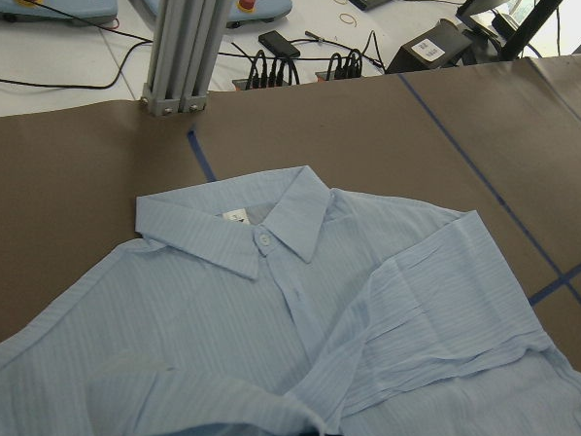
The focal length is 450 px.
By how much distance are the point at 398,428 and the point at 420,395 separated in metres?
0.04

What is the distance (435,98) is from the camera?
2.516ft

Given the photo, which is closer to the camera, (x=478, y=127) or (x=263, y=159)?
(x=263, y=159)

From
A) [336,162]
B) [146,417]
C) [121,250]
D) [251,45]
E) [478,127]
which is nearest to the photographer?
[146,417]

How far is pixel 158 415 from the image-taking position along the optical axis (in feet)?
0.90

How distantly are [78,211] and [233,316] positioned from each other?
174 mm

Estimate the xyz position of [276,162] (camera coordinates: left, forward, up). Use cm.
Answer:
(1.7, 54.5, 6.7)

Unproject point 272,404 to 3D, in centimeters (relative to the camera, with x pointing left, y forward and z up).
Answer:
(1.0, 24.3, -10.0)

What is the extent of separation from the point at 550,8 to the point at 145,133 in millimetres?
892

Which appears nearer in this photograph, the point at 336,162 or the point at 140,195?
the point at 140,195

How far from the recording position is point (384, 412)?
40.5 cm

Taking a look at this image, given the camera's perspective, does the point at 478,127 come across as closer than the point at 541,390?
No

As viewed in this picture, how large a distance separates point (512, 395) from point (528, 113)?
0.59 m

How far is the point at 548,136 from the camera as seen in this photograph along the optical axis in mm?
840

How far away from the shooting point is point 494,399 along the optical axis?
0.45m

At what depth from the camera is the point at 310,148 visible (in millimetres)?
582

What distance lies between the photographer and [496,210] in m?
0.66

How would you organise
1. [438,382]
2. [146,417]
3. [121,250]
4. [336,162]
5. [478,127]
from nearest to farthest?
[146,417] → [121,250] → [438,382] → [336,162] → [478,127]

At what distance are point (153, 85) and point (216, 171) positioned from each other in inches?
4.56

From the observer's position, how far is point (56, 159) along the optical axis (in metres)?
0.44

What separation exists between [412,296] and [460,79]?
51.9 centimetres

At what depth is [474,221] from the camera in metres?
0.60

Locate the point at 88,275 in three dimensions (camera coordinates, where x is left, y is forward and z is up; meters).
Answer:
(0.172, 0.384, -0.049)
